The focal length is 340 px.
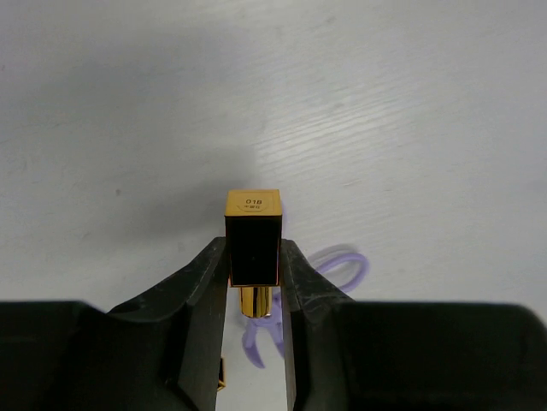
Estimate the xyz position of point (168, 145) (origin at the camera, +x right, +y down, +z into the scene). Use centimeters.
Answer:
(-4.9, -3.2, 16.8)

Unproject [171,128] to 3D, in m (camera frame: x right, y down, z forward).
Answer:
(-0.047, -0.039, 0.164)

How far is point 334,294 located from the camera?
86 millimetres

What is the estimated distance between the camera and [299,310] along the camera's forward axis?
7.2 centimetres

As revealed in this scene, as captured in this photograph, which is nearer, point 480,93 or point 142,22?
point 142,22

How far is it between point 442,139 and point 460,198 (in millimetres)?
43

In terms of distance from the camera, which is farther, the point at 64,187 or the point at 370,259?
the point at 370,259

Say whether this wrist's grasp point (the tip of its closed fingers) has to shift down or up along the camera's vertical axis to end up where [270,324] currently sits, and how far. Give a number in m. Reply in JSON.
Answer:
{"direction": "down", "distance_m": 0.054}

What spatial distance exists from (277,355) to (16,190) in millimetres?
192

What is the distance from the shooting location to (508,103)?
0.18 m

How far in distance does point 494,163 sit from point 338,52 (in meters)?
0.12

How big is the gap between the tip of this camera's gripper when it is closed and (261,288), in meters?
0.02

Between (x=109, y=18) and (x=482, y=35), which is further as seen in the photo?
(x=482, y=35)

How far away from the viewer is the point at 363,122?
17.7cm

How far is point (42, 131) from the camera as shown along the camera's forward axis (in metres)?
0.16

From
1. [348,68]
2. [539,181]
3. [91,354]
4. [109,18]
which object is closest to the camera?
[91,354]

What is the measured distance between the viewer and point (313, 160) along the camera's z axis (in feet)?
0.60

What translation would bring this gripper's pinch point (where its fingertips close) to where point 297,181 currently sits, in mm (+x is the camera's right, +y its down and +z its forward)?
(22, -32, 37)

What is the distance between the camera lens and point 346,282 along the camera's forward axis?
0.22 metres

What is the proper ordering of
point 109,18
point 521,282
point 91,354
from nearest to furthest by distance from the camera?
1. point 91,354
2. point 109,18
3. point 521,282

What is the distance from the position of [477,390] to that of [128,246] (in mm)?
187

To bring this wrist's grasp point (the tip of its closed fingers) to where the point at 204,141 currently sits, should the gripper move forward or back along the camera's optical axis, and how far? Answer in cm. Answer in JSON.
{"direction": "forward", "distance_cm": 2.0}

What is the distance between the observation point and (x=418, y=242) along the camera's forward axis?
217mm

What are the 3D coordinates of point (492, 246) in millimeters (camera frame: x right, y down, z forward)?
(155, 26, 227)

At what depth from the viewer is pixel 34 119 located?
15.4cm

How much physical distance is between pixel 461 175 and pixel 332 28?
11.6 centimetres

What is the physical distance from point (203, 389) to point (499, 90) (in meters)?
0.20
